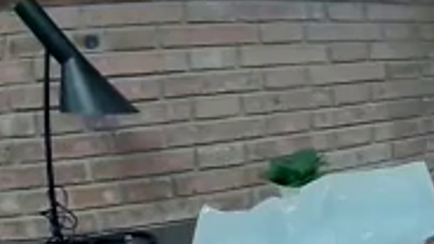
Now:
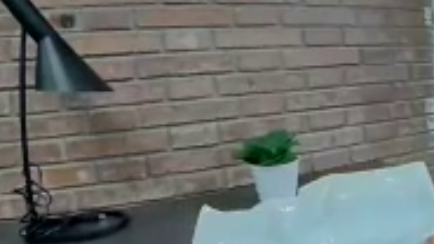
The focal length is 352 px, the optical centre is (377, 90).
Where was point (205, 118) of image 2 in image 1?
[231, 137]
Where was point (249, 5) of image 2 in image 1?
[274, 23]
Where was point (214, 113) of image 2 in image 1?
[240, 132]
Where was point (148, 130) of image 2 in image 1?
[174, 150]
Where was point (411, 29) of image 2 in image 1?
out of view
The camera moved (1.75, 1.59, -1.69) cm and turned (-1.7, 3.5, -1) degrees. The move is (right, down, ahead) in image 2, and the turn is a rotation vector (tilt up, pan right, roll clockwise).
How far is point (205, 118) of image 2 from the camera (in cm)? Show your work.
Same point in image 1: (231, 137)
Lens distortion: too large to triangulate
Estimated depth ≈ 84.4 cm
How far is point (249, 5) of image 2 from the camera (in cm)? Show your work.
Same point in image 1: (274, 23)
Lens distortion: too large to triangulate
Estimated depth ≈ 90.1 cm
